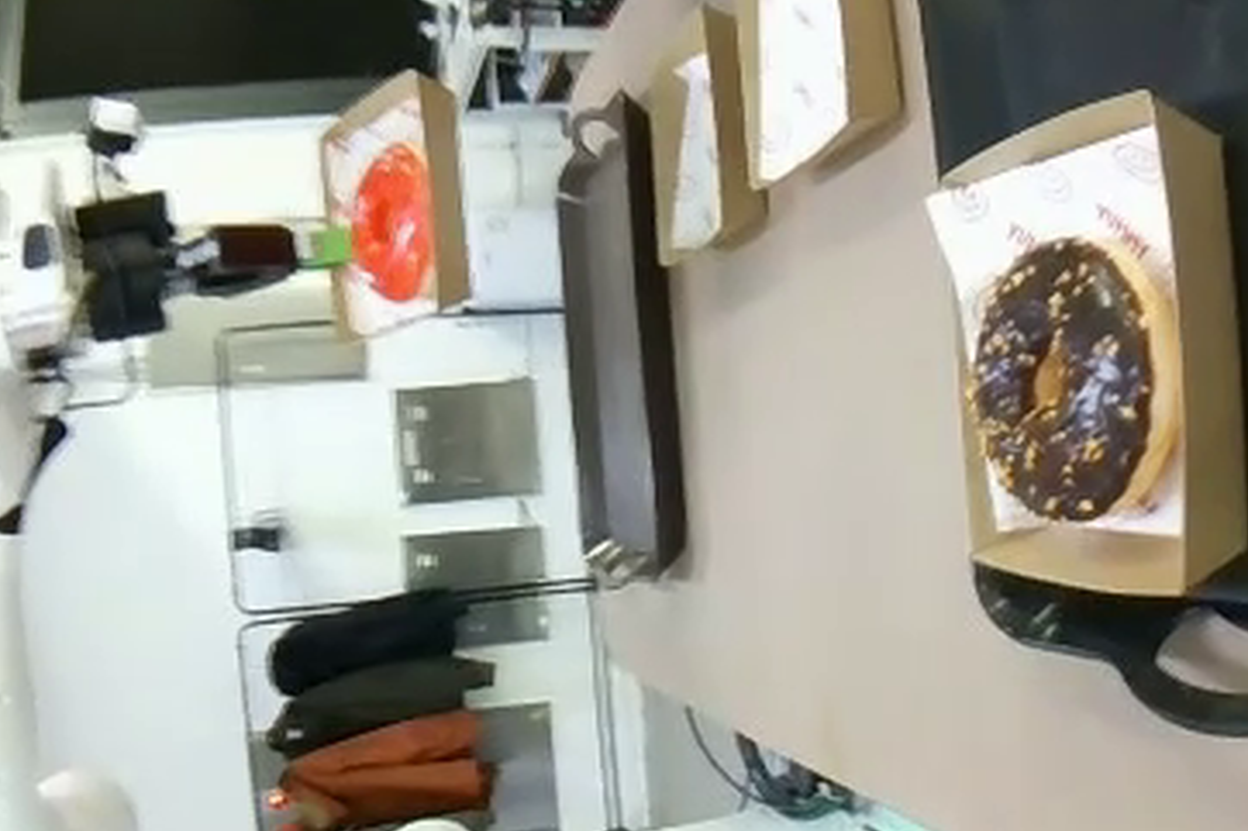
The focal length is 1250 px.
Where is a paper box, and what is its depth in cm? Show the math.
Pixel: (708, 201)
Edges: (696, 15), (713, 246)
Apparent size = √((713 - 696)² + (246 - 15)²) = 232 px
True size ≈ 14.7 cm
Distance from the camera = focal length · true size / apparent size = 1250 · 14.7 / 232 = 79.2 cm
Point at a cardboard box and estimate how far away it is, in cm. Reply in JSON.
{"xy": [822, 81], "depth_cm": 60.1}
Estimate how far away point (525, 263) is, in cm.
427.4
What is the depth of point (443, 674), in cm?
405.1
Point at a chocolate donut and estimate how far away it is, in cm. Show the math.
Pixel: (1077, 381)
Edges: (1075, 239), (1075, 518)
Apparent size = 518 - 239 = 279 px
True size ≈ 9.0 cm
Distance from the camera = focal length · true size / apparent size = 1250 · 9.0 / 279 = 40.3 cm
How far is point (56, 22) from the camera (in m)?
3.965
